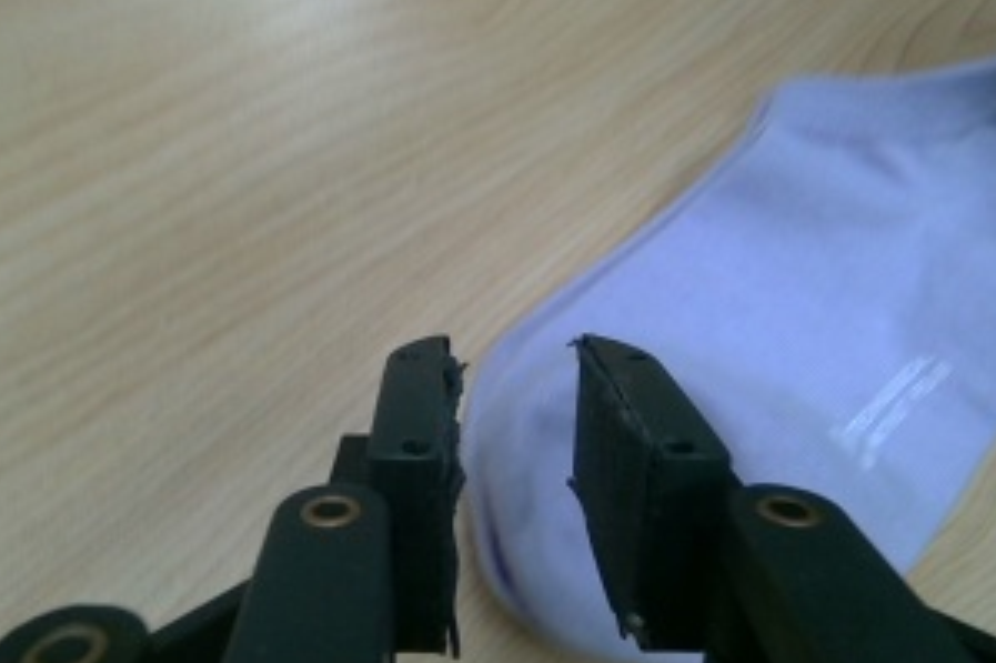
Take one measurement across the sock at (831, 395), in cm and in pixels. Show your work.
Actual span ≈ 8.9 cm
Endpoints: (665, 212), (942, 518)
Span in the image = √((942 - 665)² + (518 - 212)²) = 413 px
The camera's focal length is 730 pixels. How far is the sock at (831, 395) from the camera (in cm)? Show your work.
Distance = focal length × actual span / span in the image = 730 × 8.9 / 413 = 15.7 cm
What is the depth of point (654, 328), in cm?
16.4
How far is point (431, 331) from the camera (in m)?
0.162
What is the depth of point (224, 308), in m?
0.160
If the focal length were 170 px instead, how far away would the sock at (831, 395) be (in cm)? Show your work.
Distance = focal length × actual span / span in the image = 170 × 8.9 / 413 = 3.7 cm
